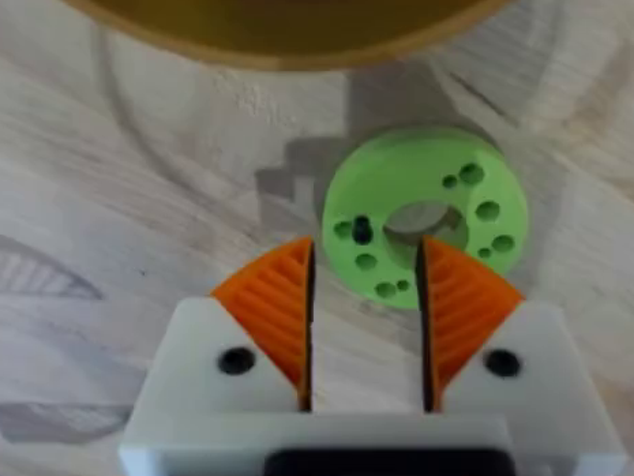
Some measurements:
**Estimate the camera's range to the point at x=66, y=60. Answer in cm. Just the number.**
20.1

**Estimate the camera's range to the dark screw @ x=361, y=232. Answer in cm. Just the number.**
21.1

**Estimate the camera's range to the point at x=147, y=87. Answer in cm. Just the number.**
20.5

